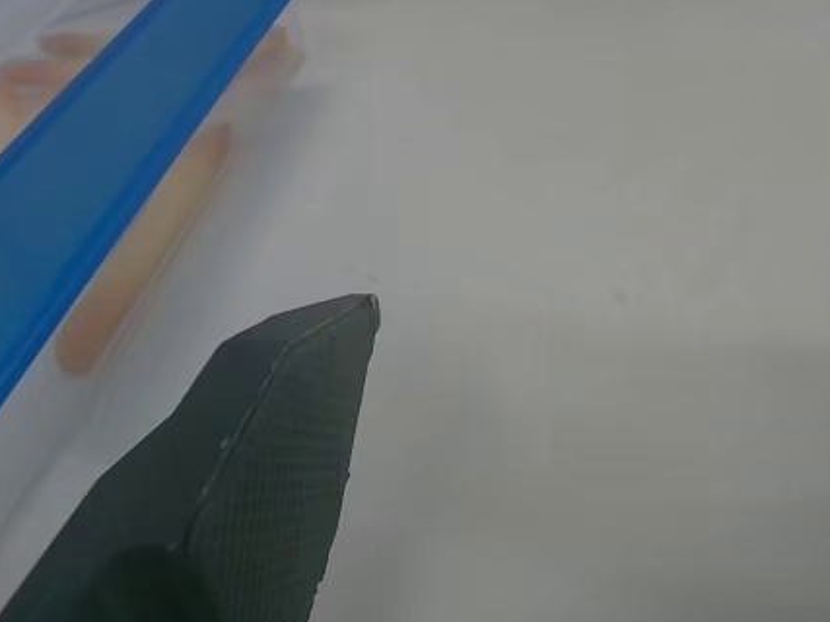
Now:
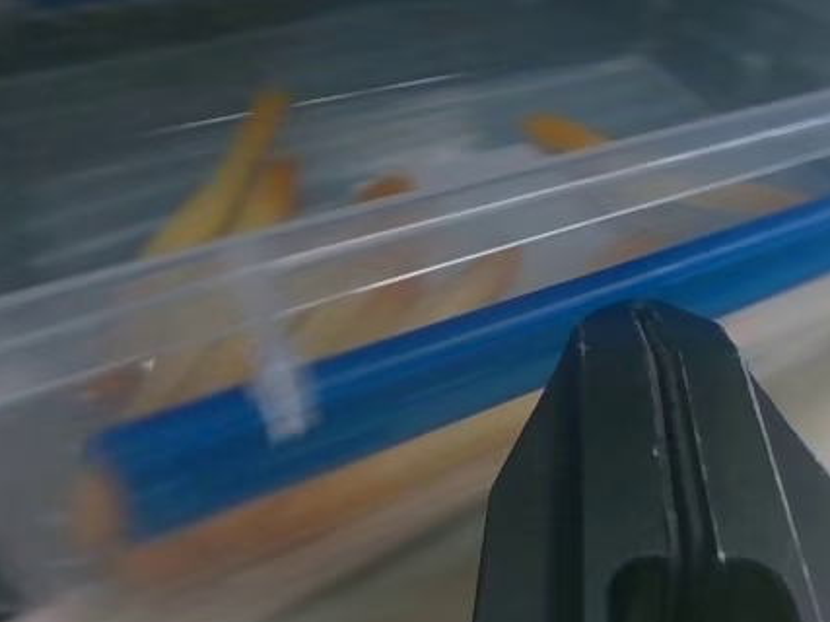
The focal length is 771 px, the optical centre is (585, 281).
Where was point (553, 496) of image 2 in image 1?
on the gripper
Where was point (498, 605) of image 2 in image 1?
on the gripper
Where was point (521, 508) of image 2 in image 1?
on the gripper
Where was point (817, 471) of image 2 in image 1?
on the gripper
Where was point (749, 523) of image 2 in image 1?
on the gripper
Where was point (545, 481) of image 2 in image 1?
on the gripper
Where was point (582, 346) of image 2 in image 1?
on the gripper
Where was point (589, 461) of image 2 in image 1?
on the gripper
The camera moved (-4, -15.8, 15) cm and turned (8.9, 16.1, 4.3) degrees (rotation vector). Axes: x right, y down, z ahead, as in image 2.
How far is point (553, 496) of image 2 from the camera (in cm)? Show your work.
Match in image 1: it moves with the camera, so can't triangulate
Estimated depth ≈ 6.5 cm
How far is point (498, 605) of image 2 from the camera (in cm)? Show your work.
Match in image 1: it moves with the camera, so can't triangulate
Estimated depth ≈ 5.9 cm
